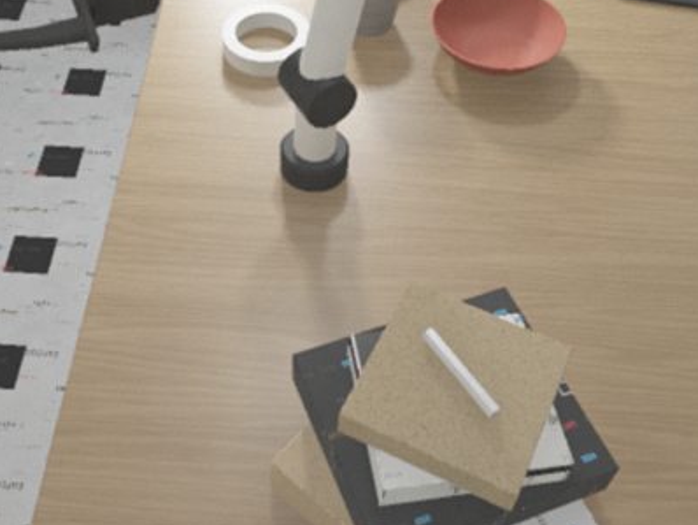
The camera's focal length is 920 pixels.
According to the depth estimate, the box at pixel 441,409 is sixty-two centimetres from the camera.
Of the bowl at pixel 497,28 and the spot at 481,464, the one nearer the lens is the spot at 481,464.
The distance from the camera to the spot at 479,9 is one hundred thirteen centimetres.
